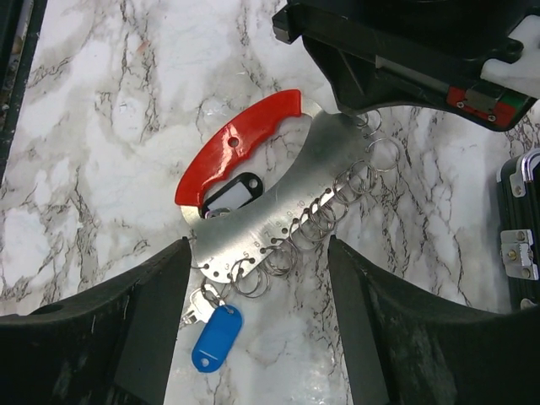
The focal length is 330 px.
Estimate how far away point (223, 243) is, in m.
0.235
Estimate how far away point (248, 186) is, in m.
0.237
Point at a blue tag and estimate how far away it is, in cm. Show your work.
Location: (220, 332)
Opposite edges: (200, 371), (232, 307)
Apparent span = √((232 − 200)² + (371 − 307)²) = 72 px
Physical span ≈ 4.8 cm
Depth = focal length × physical span / apparent span = 330 × 4.8 / 72 = 22.0 cm
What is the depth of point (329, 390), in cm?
21.9
